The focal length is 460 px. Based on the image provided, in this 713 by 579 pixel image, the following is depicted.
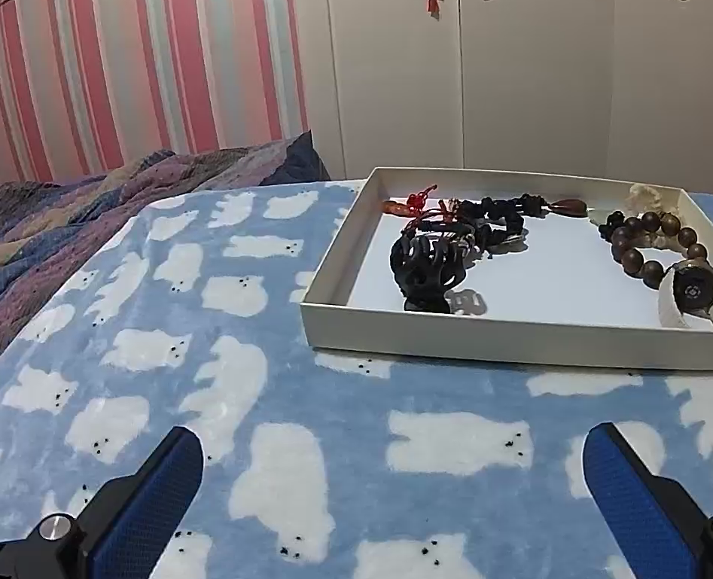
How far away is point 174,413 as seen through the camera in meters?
0.26

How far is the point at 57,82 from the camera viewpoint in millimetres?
1749

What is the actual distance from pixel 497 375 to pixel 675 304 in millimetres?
156

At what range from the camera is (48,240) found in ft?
3.54

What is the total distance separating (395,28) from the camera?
100.4 cm

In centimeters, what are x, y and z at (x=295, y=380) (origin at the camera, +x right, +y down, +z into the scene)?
(-3.7, 5.5, 27.6)

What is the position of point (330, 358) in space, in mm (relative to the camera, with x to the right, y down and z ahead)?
(-16, 43, 291)

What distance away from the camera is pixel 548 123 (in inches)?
42.14

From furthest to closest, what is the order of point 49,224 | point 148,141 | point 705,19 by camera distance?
1. point 148,141
2. point 49,224
3. point 705,19

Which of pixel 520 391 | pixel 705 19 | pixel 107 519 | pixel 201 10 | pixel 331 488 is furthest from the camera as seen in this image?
pixel 201 10

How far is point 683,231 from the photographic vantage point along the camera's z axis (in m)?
0.34

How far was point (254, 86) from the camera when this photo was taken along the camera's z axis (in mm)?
1703

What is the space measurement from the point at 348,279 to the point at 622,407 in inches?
8.48

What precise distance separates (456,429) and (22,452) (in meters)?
0.27

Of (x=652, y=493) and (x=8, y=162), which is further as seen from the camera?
(x=8, y=162)

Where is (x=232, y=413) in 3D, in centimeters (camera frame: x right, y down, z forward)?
(-7.3, 7.1, 25.6)

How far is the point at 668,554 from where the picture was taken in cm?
5.9

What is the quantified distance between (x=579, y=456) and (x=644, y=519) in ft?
0.50

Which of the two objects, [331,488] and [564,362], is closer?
[331,488]

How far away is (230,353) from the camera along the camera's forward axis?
300 mm

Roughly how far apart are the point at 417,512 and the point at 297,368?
12.2 centimetres

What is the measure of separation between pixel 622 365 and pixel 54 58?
96.69 inches

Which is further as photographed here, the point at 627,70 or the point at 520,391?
the point at 627,70
